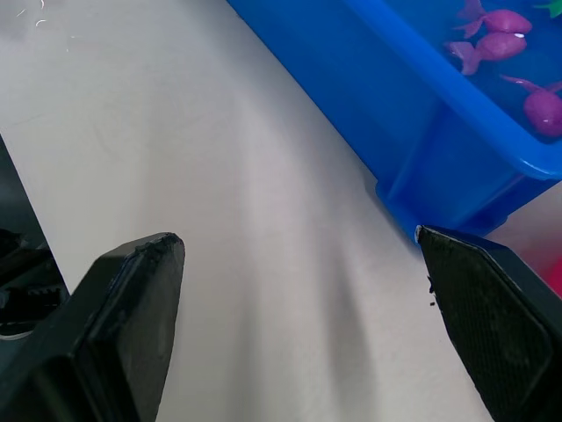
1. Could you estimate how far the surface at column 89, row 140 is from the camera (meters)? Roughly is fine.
It's 0.20 m away.
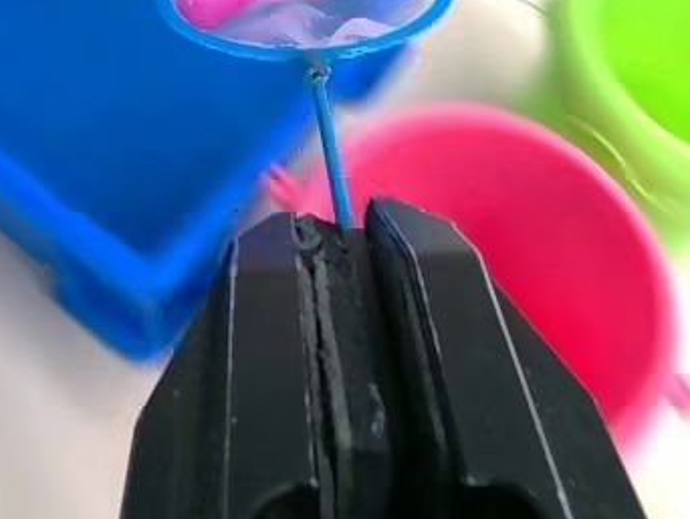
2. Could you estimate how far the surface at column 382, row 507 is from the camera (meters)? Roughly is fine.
It's 0.07 m away.
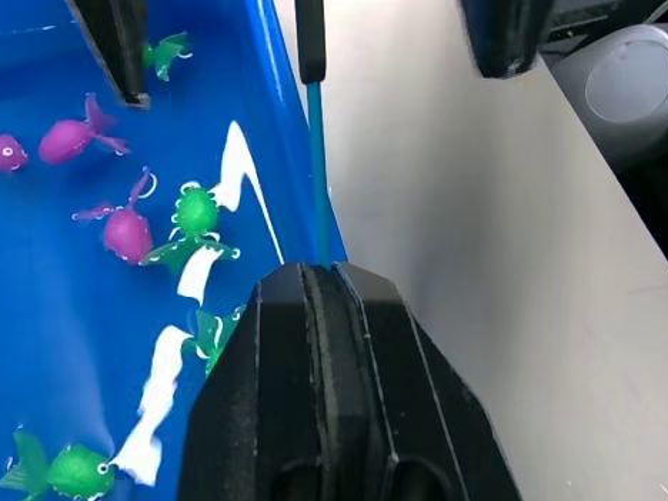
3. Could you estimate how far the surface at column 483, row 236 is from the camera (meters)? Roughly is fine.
It's 0.27 m away.
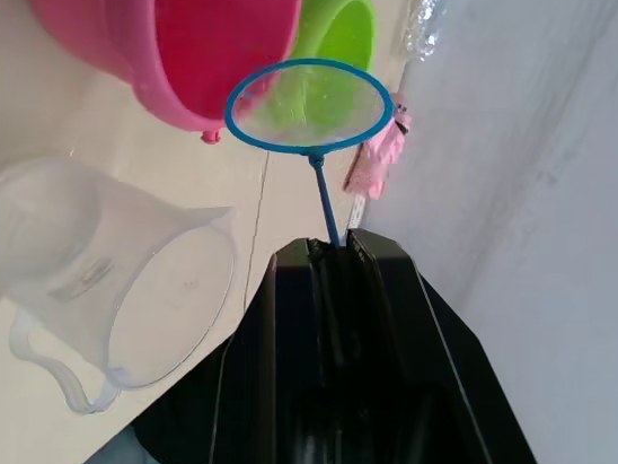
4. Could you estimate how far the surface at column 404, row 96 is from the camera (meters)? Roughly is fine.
It's 0.73 m away.
